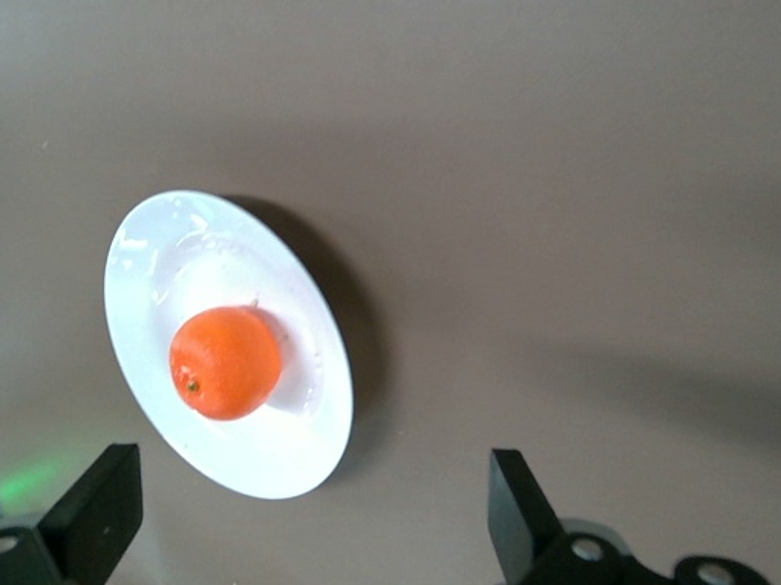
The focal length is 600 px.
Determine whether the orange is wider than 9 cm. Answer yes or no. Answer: No
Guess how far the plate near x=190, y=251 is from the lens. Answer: It's about 42.0 cm away.
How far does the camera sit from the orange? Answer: It's roughly 36.8 cm from the lens.
